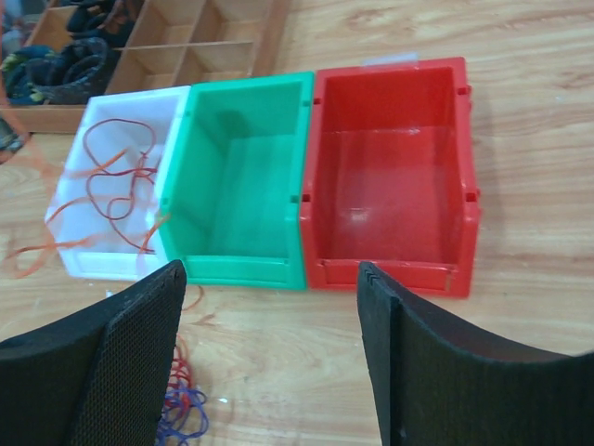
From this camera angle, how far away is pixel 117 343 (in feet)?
0.287

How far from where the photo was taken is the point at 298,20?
48.7 centimetres

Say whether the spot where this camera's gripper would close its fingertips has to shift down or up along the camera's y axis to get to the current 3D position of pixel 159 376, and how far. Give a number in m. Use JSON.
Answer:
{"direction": "down", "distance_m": 0.027}

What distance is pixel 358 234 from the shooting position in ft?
1.170

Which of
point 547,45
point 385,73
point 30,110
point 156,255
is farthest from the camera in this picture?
point 30,110

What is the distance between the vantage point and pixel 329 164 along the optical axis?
1.133 ft

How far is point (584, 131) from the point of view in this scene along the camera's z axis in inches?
13.52

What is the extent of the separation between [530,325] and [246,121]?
0.307 metres

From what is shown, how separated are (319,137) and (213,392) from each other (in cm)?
23.1

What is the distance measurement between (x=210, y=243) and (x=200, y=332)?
0.274ft

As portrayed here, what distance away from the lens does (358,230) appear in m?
0.358

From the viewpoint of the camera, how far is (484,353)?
0.067 m

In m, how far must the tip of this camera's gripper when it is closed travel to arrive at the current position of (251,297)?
0.221

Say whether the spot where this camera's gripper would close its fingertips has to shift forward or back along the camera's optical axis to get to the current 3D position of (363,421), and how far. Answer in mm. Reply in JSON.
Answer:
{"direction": "forward", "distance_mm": 151}

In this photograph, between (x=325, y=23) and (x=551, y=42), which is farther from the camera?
(x=325, y=23)

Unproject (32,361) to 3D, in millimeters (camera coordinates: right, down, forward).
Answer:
(-40, 21, 59)

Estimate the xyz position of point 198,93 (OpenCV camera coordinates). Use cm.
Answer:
(-9.2, -12.1, 36.9)

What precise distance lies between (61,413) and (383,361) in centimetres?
7.5

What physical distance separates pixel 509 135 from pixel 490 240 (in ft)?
0.339

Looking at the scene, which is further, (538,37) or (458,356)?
(538,37)

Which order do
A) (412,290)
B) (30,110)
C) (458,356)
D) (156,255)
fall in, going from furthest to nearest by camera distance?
1. (30,110)
2. (156,255)
3. (412,290)
4. (458,356)

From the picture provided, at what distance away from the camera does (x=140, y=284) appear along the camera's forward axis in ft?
0.379

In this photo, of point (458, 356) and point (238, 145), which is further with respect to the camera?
point (238, 145)

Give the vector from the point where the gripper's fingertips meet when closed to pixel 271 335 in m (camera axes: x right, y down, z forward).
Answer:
(-0.013, 0.078, 0.195)

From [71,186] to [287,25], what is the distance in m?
0.313

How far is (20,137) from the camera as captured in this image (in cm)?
53.1

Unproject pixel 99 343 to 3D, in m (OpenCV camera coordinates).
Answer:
(-0.040, 0.024, 0.080)
